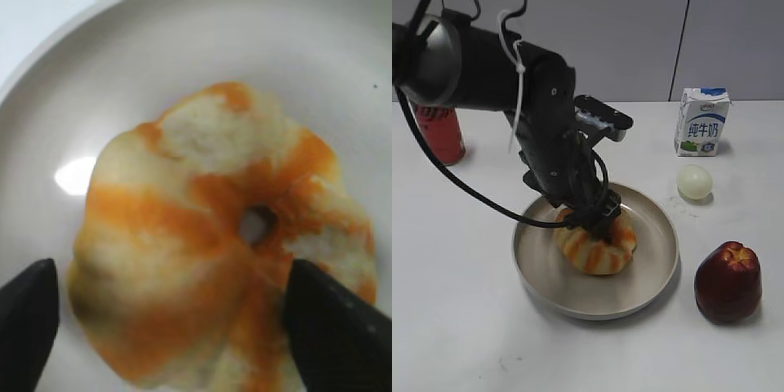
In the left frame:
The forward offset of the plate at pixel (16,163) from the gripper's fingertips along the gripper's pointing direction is 3.7 cm.
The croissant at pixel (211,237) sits 2.0 cm from the gripper's fingertips.
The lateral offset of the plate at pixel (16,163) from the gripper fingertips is 5.5 cm to the left.
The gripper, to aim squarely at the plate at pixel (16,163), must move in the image up.
